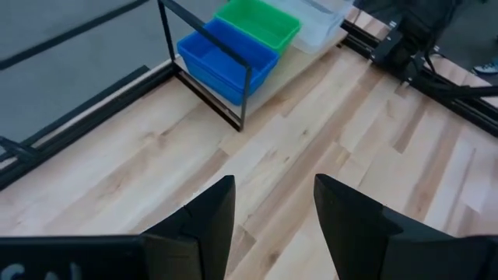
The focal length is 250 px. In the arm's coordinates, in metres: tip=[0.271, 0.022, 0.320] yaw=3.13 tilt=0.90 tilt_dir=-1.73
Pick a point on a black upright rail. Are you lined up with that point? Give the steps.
Black upright rail: at (245, 98)
Spot straight below the gripper: (221, 262)
Error right in the image ~ 0.017 m
Error up in the image ~ 0.235 m
Image right, in the arm's axes = (cos(yaw), sin(yaw)) = (cos(3.13), sin(3.13)) = (-1.000, 0.012)
Image up, in the arm's axes = (-sin(yaw), cos(yaw)) = (-0.012, -1.000)
Move = error right * image right + error up * image up = 0.017 * (-1.000, 0.012) + 0.235 * (-0.012, -1.000) = (-0.020, -0.235) m
Target = tip + move = (0.271, 0.022) + (-0.020, -0.235) = (0.251, -0.213) m
Distance to move = sqrt((-0.020)**2 + (-0.235)**2) = 0.236 m
Lined up (within 0.02 m)? 0.236 >= 0.02, so no
